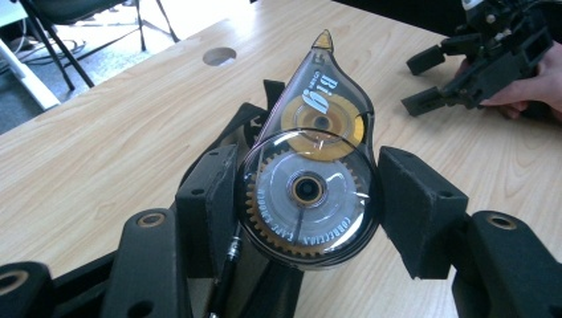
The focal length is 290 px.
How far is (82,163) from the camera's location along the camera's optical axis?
306 millimetres

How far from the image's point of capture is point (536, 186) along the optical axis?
26.8cm

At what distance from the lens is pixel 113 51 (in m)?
1.477

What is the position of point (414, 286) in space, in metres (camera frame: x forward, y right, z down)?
(0.218, 0.102, 0.097)

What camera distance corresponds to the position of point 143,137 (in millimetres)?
327

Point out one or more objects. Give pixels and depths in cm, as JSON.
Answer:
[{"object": "wooden table", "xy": [100, 126], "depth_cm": 34.1}, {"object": "correction tape dispenser", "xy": [312, 179], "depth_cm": 9.2}]

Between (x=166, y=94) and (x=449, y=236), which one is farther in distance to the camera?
(x=166, y=94)

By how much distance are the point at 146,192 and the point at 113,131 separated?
107mm

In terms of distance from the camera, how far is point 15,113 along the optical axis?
4.315ft

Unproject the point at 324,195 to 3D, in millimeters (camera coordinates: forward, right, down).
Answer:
(90, 13, 11)

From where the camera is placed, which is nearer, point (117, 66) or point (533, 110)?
point (533, 110)

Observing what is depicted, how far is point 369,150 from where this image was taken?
0.325ft

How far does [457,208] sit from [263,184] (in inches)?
2.14

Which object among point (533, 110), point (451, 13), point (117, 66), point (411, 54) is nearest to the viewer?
point (533, 110)

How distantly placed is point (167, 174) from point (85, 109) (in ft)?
0.554

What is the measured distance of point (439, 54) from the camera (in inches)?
13.72

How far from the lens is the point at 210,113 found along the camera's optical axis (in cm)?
34.7

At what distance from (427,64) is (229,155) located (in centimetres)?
35.4
